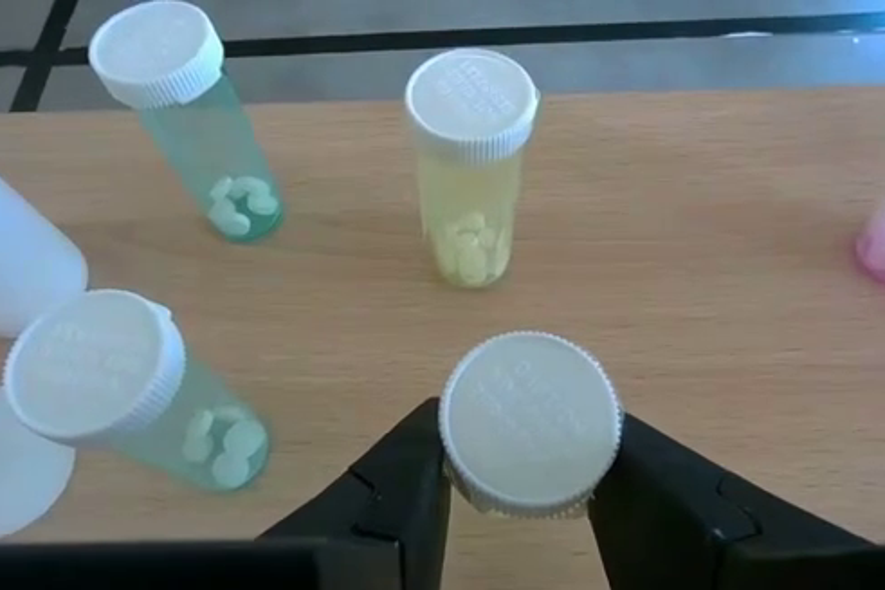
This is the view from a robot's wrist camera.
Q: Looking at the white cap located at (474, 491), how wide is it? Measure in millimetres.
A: 28
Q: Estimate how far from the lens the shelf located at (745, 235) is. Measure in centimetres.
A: 17.3
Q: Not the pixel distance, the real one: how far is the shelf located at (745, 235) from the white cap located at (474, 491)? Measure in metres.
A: 0.131
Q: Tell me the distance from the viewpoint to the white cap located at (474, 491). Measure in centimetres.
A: 8.5
